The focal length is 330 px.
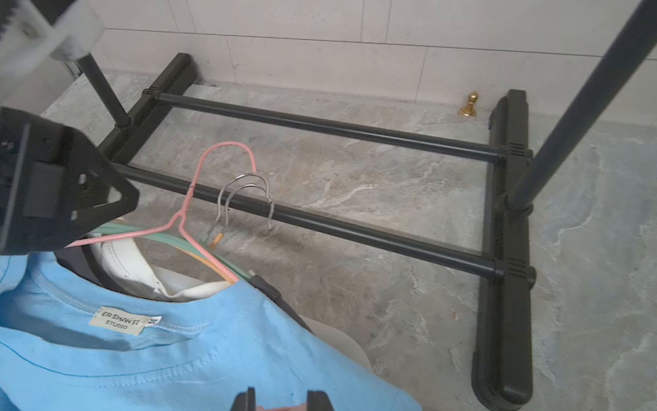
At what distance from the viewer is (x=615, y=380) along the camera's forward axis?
0.329 m

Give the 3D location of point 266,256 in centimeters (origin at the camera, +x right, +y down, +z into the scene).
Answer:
(-8.1, 6.0, 40.3)

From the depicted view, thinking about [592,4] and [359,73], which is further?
[359,73]

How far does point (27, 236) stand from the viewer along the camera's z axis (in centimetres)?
16.2

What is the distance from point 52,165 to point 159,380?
0.140 meters

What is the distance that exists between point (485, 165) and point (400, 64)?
18.6 cm

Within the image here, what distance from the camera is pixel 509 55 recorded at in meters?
0.489

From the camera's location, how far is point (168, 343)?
21.5 centimetres

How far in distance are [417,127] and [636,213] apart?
0.266m

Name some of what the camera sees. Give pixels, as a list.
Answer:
- pink wire hanger (182,214)

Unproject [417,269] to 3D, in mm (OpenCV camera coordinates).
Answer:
(97, 69, 388)

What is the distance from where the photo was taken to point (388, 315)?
1.178ft

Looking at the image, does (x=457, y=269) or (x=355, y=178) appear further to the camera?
(x=355, y=178)

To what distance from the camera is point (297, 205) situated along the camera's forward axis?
447 mm

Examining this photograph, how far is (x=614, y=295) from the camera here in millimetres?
375

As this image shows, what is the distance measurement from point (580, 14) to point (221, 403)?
1.794 feet

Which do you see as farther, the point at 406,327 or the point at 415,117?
the point at 415,117

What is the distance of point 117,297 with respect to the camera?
0.235 metres
